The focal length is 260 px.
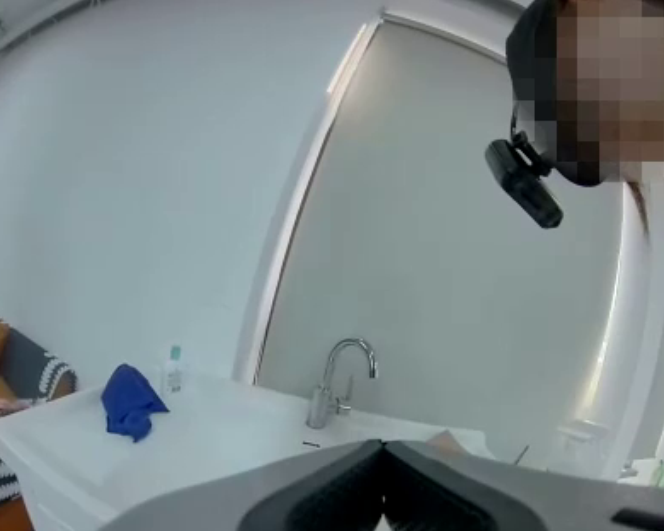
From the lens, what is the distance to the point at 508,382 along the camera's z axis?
86.3 centimetres

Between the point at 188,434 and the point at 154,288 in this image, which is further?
the point at 154,288

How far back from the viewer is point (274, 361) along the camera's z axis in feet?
2.948

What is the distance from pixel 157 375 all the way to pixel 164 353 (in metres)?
0.063

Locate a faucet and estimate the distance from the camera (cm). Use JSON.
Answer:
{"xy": [372, 365], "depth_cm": 55.2}

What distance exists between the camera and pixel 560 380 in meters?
0.853

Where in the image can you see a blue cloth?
(131, 400)

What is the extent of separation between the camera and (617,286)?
924mm

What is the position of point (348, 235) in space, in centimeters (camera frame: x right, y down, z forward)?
(6.0, -11.4, 97.8)

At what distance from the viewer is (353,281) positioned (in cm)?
94.6

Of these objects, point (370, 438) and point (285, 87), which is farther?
point (285, 87)

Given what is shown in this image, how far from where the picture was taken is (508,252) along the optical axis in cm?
96.0

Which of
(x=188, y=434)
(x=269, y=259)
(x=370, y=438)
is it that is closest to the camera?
(x=188, y=434)

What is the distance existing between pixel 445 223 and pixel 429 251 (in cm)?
14.0

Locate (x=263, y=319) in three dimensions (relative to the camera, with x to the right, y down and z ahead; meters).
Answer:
(-0.246, 0.183, 0.891)

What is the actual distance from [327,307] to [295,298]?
0.401 feet

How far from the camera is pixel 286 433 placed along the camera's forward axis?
55.0 centimetres

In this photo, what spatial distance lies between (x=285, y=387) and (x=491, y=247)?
101.6 centimetres

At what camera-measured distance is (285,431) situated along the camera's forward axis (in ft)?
1.825
